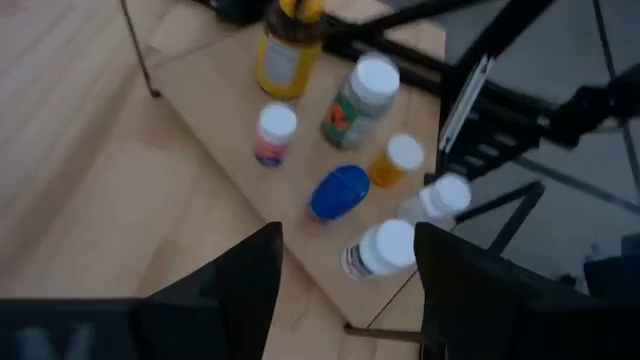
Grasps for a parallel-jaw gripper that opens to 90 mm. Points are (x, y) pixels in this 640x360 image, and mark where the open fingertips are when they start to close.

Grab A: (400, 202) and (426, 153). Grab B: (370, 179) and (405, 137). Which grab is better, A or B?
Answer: B

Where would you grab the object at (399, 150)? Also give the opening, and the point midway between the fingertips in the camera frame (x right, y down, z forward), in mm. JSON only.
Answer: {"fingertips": [[375, 143], [414, 182]], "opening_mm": 67, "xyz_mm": [89, -25, 396]}

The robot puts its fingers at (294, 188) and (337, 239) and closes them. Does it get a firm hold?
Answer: No

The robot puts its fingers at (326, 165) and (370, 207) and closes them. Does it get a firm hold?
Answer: Yes

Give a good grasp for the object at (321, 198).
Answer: [[317, 173], [356, 220]]

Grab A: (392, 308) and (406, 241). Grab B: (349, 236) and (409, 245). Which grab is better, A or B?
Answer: B

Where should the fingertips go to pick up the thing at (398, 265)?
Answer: [[373, 282], [384, 217]]

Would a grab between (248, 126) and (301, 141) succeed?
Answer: Yes

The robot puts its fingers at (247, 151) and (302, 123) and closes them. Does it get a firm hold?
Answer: Yes

